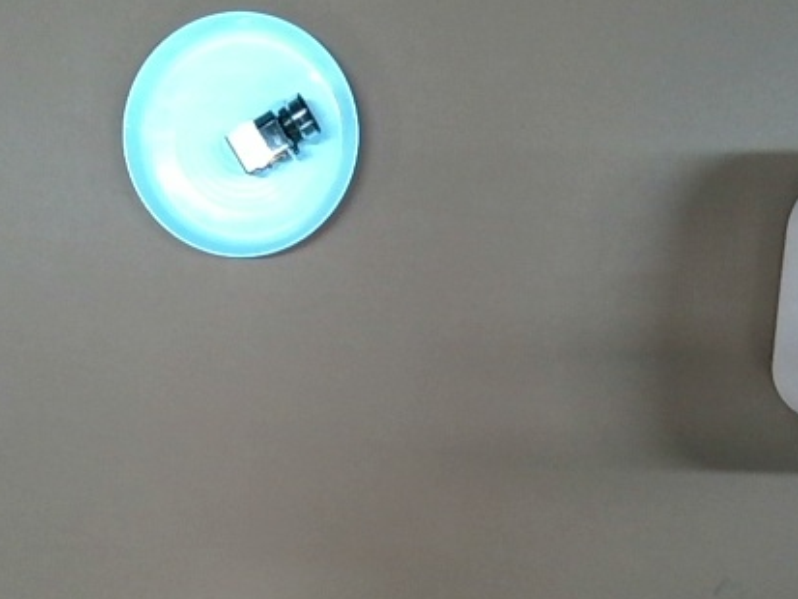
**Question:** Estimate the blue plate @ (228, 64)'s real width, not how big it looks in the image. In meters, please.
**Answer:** about 0.184 meters

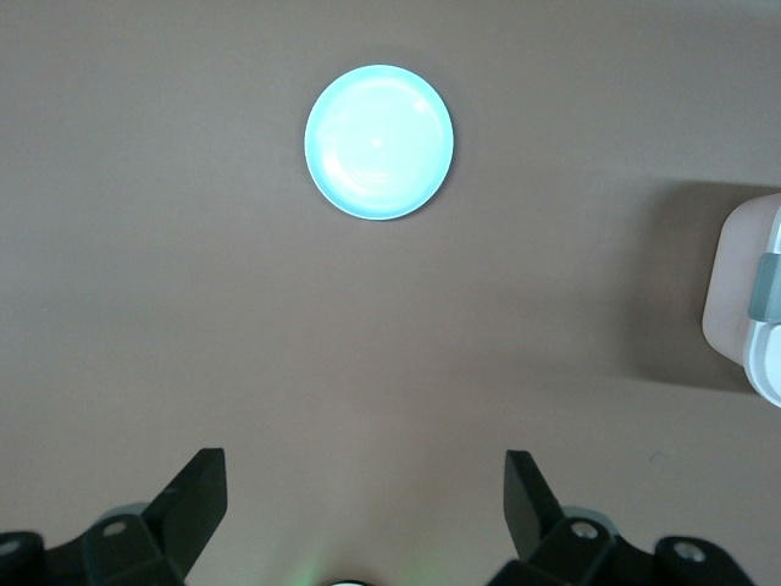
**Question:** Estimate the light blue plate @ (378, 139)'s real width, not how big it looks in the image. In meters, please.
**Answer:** about 0.186 meters

